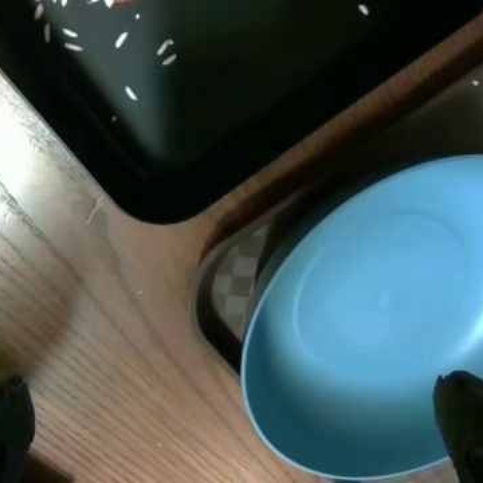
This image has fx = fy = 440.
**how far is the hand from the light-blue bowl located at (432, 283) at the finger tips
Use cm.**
21.6

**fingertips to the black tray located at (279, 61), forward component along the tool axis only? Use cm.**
14.6

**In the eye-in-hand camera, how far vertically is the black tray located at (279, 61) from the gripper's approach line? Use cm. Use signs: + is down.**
-5.9

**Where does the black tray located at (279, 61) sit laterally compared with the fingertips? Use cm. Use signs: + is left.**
-2.2

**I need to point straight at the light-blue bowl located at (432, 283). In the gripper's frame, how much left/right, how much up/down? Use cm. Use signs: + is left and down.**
-12.5, 7.0

